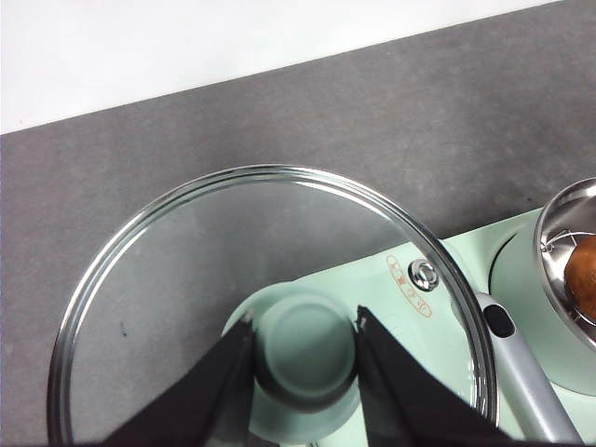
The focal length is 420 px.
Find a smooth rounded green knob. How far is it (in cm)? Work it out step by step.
Pixel: (304, 353)
Endpoints: (304, 293), (304, 412)
Span in the image = 412 − 293 = 119 px
Real span ≈ 2.9 cm
Distance = focal length × real span ÷ span in the image = 420 × 2.9 ÷ 119 = 10.2 cm
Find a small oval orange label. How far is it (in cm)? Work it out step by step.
Pixel: (416, 302)
Endpoints: (386, 257), (427, 316)
Span in the image = √((427 − 386)² + (316 − 257)²) = 72 px
Real span ≈ 3.0 cm
Distance = focal length × real span ÷ span in the image = 420 × 3.0 ÷ 72 = 17.5 cm
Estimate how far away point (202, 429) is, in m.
0.07
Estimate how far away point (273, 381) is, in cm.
10.3
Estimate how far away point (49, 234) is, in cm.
45.6
